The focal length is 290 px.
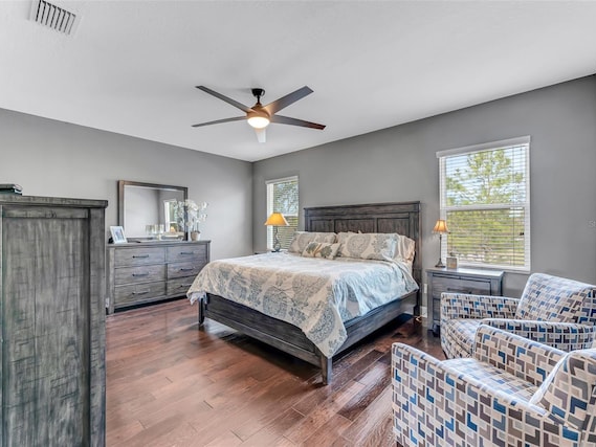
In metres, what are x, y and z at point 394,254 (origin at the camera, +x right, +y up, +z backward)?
(1.23, -0.40, -3.78)

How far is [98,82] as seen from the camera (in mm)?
2804

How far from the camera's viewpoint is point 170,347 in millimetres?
2944

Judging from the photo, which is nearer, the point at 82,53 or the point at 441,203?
the point at 82,53

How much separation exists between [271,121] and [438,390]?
103 inches

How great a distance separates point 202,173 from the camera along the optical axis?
547 cm

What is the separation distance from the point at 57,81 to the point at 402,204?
4.12 meters

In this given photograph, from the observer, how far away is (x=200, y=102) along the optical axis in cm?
328

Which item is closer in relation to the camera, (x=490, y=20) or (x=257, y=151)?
(x=490, y=20)

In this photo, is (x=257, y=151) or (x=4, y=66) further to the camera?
(x=257, y=151)

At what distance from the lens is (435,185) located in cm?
383

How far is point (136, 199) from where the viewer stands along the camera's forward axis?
463 cm

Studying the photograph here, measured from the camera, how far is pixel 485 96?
3.27m

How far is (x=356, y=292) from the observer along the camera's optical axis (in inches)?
104

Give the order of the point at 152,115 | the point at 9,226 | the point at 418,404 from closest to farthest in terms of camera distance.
the point at 9,226
the point at 418,404
the point at 152,115

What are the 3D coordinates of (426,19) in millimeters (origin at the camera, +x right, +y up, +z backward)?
(875, 1391, -2021)

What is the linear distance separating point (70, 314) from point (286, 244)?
4.67 m

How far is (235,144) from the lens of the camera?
5.04 meters

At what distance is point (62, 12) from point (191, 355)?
2.83 meters

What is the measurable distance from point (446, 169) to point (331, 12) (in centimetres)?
257

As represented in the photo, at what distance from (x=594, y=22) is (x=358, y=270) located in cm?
252

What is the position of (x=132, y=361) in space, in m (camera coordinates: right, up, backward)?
(-1.51, -1.26, -2.63)

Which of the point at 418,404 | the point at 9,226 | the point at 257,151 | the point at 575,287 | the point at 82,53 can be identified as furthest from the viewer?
the point at 257,151
